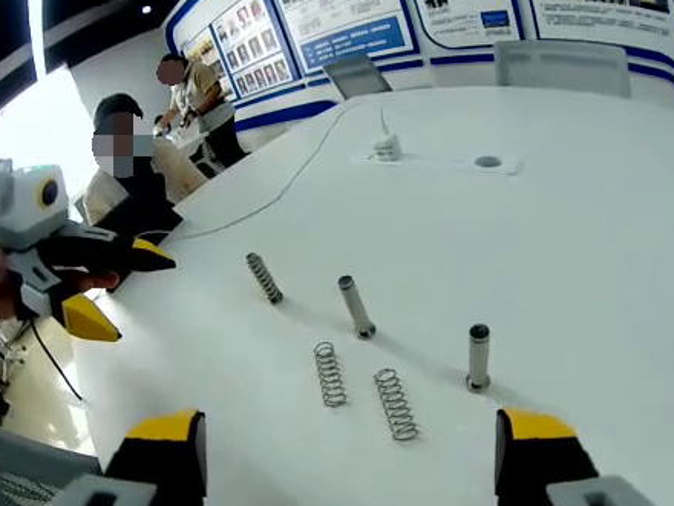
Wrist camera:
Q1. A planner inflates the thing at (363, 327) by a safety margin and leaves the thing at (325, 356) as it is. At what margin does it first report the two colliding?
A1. 0.022 m

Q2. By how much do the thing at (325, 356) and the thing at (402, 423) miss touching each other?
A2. 0.023 m

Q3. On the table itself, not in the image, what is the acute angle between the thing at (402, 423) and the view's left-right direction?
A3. 80°

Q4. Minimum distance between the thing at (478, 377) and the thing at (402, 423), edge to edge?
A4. 0.041 m

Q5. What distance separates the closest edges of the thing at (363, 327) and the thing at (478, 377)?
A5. 0.083 m

